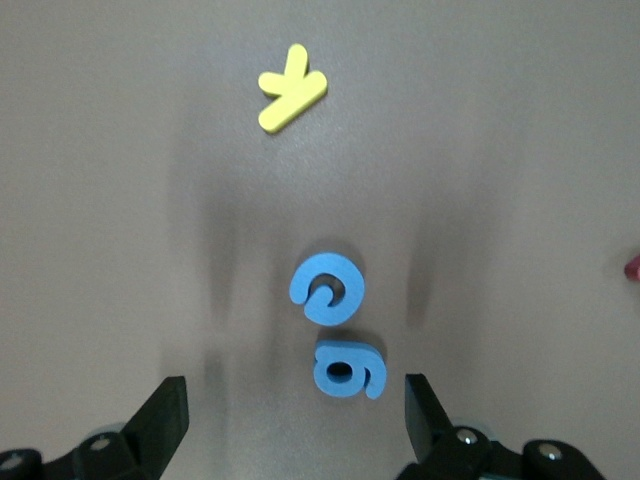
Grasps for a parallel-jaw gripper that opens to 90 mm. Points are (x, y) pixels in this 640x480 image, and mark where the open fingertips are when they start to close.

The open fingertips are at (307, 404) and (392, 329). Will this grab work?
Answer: Yes

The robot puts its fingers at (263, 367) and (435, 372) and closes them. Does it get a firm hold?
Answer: Yes

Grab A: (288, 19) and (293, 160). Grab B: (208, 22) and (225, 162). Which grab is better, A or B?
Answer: A

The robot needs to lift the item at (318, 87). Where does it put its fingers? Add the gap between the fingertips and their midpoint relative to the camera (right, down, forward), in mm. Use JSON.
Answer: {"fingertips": [[253, 49], [316, 134]], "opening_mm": 44, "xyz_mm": [-16, -63, 164]}

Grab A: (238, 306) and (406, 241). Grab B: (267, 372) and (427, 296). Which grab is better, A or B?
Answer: A

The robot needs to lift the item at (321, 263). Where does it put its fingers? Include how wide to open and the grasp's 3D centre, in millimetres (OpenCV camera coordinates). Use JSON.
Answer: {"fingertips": [[265, 286], [388, 285]], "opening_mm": 55, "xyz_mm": [2, 20, 172]}

